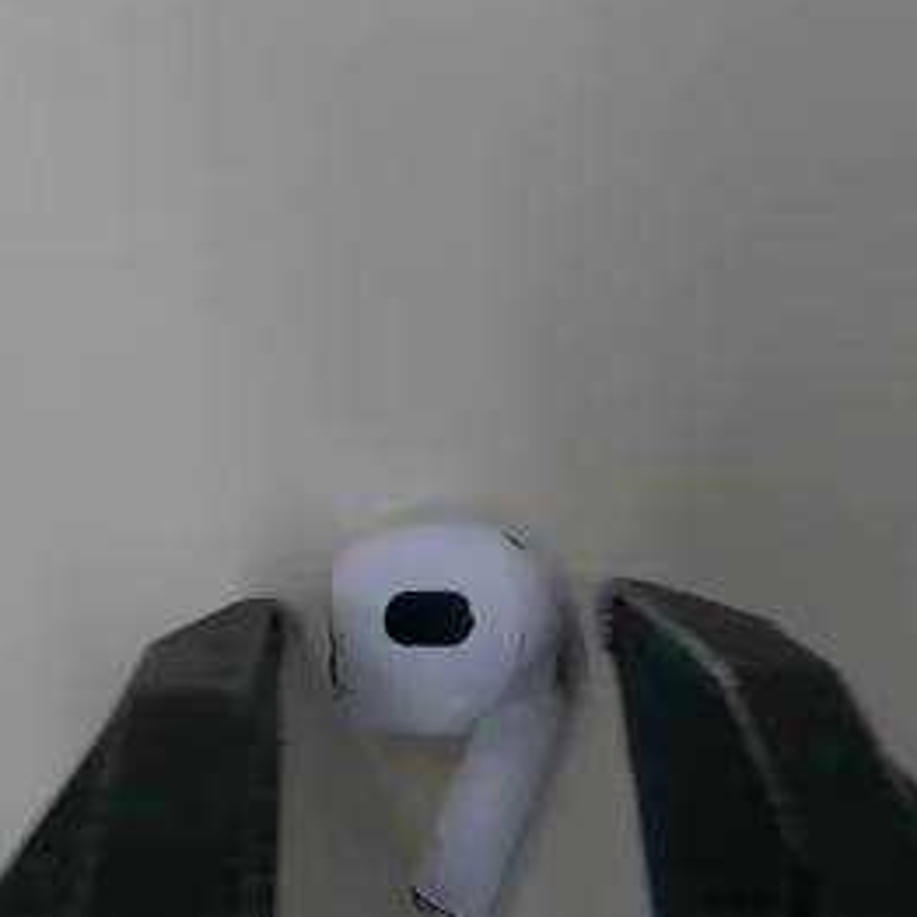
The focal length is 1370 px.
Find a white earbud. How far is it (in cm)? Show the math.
Pixel: (446, 607)
Edges: (369, 722), (561, 722)
Apparent size = 561 − 369 = 192 px
Physical size ≈ 1.4 cm
Distance = focal length × physical size ÷ apparent size = 1370 × 1.4 ÷ 192 = 10.0 cm
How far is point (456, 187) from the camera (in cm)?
9.8
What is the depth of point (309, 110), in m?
0.097
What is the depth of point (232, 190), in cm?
9.8
